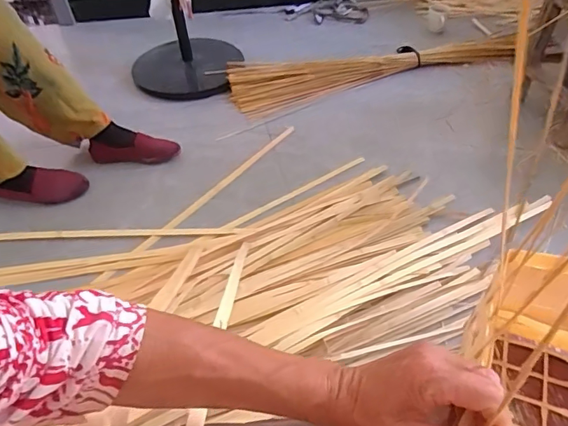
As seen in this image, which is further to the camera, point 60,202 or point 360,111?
point 360,111

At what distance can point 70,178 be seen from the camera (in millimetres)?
1199

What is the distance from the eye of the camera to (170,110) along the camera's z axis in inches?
58.68

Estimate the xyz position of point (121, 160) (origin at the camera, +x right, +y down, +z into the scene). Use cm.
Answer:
(-43.5, -14.2, 128.8)

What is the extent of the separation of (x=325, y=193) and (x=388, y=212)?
0.172 m

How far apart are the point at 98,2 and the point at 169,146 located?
1.013 m

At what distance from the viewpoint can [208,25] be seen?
1.925m

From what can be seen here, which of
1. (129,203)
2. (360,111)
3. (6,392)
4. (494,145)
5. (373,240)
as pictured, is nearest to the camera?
(6,392)

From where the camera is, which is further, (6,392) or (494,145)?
(494,145)

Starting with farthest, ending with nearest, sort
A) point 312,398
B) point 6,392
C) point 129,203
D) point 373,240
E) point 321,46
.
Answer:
point 321,46 → point 129,203 → point 373,240 → point 312,398 → point 6,392

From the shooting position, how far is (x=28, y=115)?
119.5 cm

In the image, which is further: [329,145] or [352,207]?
[329,145]

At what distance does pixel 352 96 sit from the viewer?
60.52 inches

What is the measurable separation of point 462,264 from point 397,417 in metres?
0.769

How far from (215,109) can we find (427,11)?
103.6cm

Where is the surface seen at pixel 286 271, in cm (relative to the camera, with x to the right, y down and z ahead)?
(0.7, 12.6, 99.4)

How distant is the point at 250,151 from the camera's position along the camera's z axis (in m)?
1.325

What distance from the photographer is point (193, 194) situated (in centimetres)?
119.5

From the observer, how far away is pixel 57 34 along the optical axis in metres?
2.009

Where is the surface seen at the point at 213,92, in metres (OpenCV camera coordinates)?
(-0.227, -0.392, 1.528)

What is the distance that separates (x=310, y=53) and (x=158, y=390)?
5.681 ft

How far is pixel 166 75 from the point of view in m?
1.654

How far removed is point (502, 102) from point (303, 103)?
63.5cm
